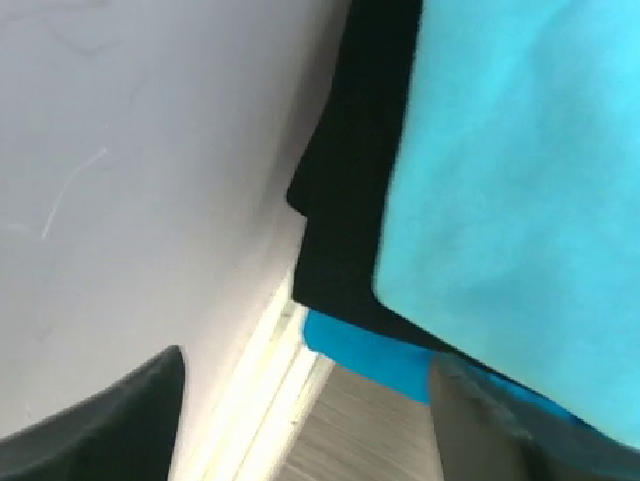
**Question:** For the white rail located at column 245, row 432 to switch to the other side of the gripper, must it move left or right in the camera's view?
Options: left | right
**Answer:** right

**Question:** Does a rightward nudge carry the turquoise shirt located at column 602, row 192 toward the centre or away from the centre of the image?
Options: away from the centre | toward the centre
**Answer:** away from the centre

**Question:** If the gripper pulled the white rail located at column 245, row 432 sideways toward itself, which way would the white rail located at column 245, row 432 slide, left or right, from the camera's view?
Options: right | left
**Answer:** right

**Question:** If something struck the turquoise shirt located at column 602, row 192 on its left as seen in the photo, would the turquoise shirt located at column 602, row 192 move toward the edge or the middle of the frame?
Options: the middle | the edge
**Answer:** the edge

